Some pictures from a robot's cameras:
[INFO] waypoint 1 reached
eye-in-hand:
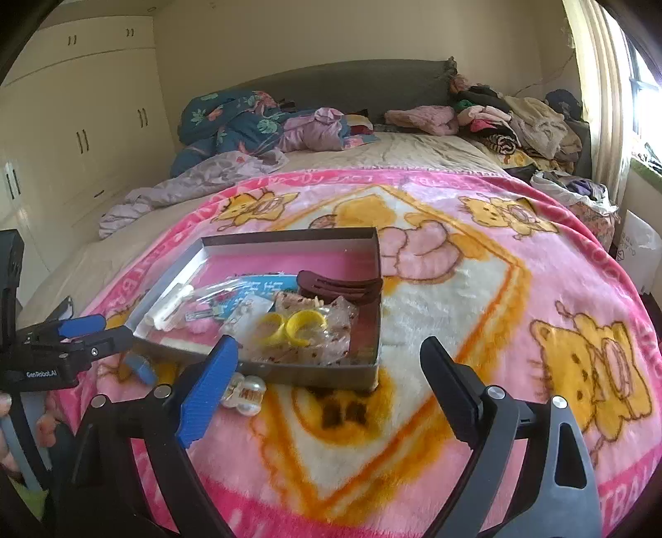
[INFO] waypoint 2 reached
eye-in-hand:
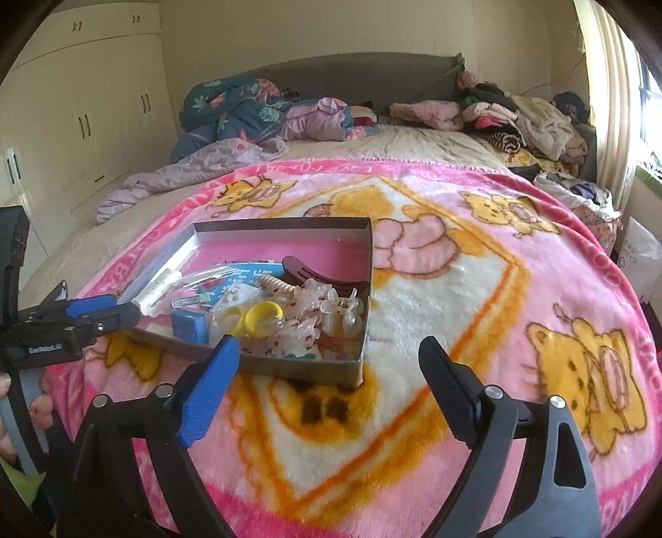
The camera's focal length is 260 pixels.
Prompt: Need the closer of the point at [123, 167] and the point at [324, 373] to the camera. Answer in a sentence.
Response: The point at [324, 373] is nearer the lens.

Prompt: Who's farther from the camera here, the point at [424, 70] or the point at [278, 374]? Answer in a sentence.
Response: The point at [424, 70], it's more distant.

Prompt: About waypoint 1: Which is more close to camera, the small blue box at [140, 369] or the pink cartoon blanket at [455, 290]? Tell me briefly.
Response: Closer: the small blue box

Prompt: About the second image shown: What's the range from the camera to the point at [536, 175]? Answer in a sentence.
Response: It's roughly 103.4 centimetres from the lens.

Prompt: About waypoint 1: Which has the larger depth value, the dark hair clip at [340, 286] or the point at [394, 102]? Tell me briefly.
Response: The point at [394, 102].

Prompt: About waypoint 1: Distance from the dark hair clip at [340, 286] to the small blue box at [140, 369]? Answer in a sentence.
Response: They're about 24.7 centimetres apart.

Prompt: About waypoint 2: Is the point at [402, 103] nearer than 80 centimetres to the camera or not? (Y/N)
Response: N

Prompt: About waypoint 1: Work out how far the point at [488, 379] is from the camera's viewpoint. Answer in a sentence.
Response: It's 17.9 centimetres away.

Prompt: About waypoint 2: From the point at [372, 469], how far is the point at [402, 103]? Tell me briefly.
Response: Estimated: 202.9 centimetres.

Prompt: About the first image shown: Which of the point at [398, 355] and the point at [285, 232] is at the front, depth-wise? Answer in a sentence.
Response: The point at [398, 355] is closer.

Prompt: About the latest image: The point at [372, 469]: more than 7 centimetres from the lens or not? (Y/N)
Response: Y

